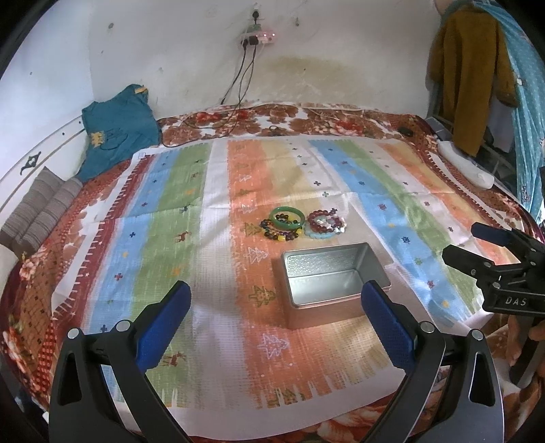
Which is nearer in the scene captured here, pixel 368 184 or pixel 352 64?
pixel 368 184

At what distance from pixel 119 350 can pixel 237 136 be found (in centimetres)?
84.6

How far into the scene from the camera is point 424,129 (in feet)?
2.99

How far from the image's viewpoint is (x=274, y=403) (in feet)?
0.58

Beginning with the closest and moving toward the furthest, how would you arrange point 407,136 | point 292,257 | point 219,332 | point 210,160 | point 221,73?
point 219,332 < point 292,257 < point 210,160 < point 221,73 < point 407,136

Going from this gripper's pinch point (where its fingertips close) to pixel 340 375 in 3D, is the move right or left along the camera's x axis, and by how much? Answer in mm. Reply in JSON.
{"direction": "right", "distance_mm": 80}

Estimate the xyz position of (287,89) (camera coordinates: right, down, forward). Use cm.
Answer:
(5.8, -71.1, 93.5)

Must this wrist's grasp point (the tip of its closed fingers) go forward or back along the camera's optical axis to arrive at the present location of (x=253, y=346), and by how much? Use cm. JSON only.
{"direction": "forward", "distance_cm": 11.1}

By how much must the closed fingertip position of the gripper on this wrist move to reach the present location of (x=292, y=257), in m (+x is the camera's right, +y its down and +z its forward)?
(0.024, 0.013, 0.168)

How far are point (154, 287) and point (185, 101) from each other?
3.272 feet

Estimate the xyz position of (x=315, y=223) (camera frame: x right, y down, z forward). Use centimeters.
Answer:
(8.0, -0.4, 42.5)

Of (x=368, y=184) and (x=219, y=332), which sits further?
(x=368, y=184)

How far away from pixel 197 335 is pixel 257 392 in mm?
112

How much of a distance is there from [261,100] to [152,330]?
1136mm

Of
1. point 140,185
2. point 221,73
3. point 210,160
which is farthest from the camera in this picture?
point 221,73

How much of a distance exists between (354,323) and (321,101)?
1.11 m

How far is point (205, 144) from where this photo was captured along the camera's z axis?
71.9 cm

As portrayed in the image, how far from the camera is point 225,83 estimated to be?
2.844 ft

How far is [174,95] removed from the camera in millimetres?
853

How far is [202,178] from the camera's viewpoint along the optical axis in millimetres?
546

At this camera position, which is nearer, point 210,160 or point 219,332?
point 219,332

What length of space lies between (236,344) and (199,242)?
0.680 ft

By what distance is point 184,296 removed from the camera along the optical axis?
3.98 inches

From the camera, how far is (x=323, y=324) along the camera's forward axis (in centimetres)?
26.9

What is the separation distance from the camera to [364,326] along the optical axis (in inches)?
10.30

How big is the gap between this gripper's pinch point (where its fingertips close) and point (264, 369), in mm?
170

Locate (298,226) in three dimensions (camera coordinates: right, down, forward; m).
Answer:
(0.044, 0.003, 0.421)
